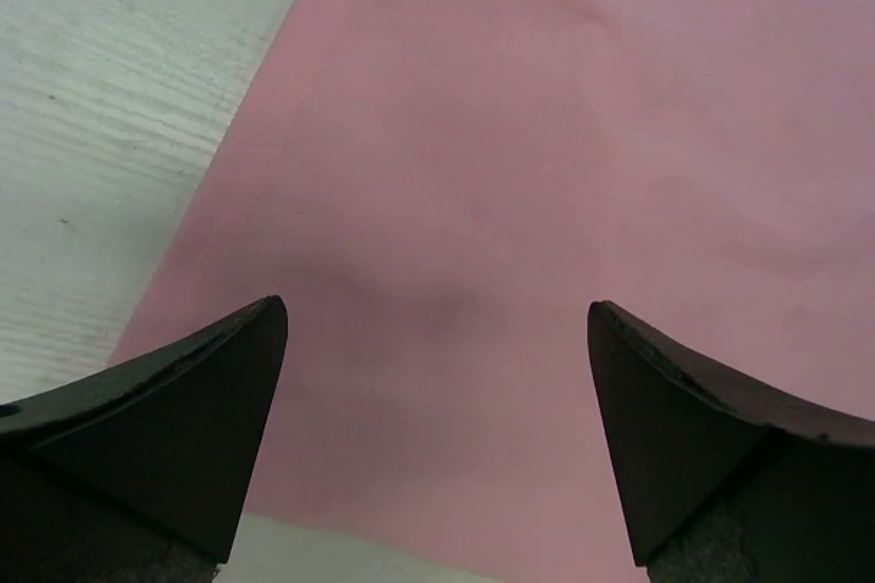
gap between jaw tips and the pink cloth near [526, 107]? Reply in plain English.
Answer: 4.1 inches.
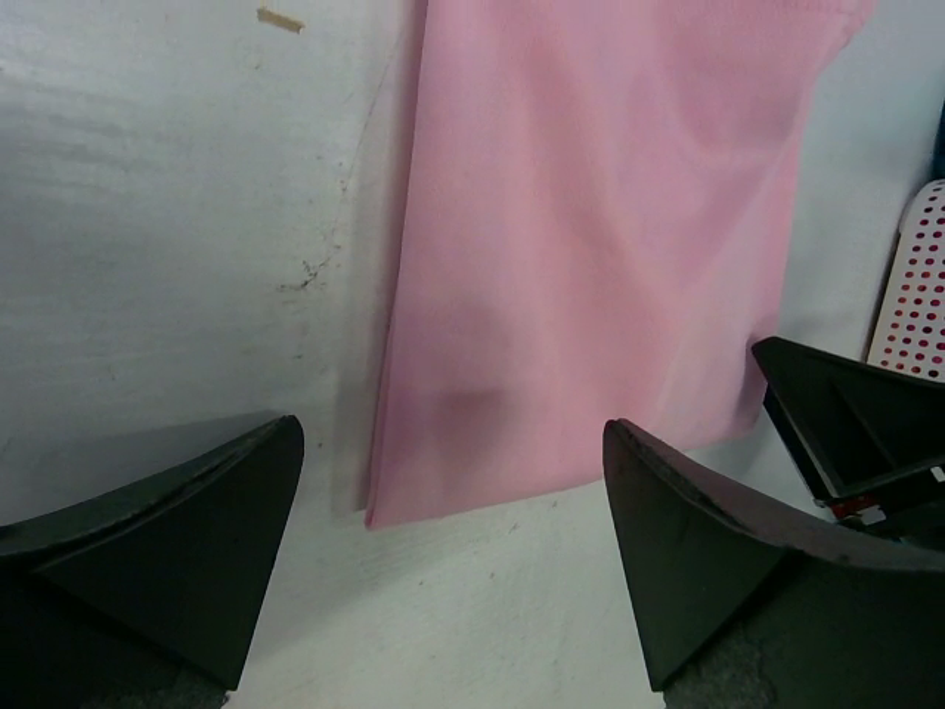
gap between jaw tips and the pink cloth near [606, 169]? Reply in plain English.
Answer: 4.1 inches.
